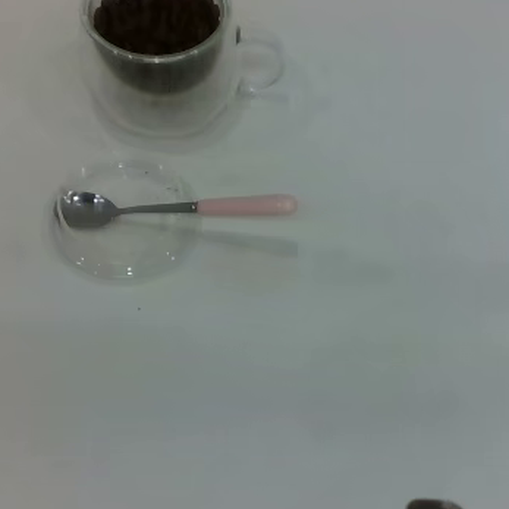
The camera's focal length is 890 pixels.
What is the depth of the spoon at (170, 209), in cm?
53.6
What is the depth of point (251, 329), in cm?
51.3
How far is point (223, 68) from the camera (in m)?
0.579
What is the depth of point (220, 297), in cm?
52.2
